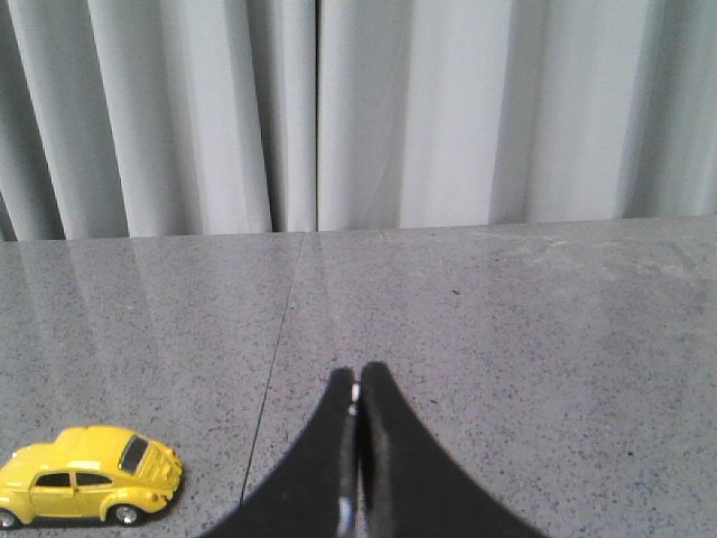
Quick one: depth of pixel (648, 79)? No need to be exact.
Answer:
26 inches
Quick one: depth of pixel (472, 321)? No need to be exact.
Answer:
20 inches
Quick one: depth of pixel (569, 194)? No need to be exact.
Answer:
29 inches
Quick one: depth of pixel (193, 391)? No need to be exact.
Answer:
16 inches
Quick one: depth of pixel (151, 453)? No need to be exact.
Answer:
13 inches
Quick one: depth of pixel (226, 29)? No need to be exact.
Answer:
25 inches
